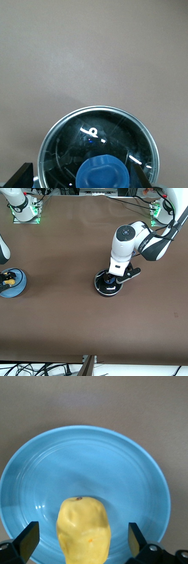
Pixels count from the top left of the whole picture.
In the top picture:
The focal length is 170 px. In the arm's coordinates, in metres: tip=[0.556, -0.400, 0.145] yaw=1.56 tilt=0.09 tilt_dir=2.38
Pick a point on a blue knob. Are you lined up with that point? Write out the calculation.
Blue knob: at (102, 177)
Where the gripper would land: (82, 144)
Error right in the image ≈ 0.021 m
Error up in the image ≈ -0.021 m
Image right, in the arm's axes = (cos(yaw), sin(yaw)) = (cos(1.56), sin(1.56)) = (0.011, 1.000)
Image up, in the arm's axes = (-sin(yaw), cos(yaw)) = (-1.000, 0.011)
Move = error right × image right + error up × image up = 0.021 × (0.011, 1.000) + (-0.021) × (-1.000, 0.011) = (0.021, 0.021) m
New position = tip + move = (0.556, -0.400) + (0.021, 0.021) = (0.577, -0.379) m
Length of the move = √(0.021² + 0.021²) = 0.030 m
Lined up (within 0.02 m)? 0.030 ≥ 0.02, so no
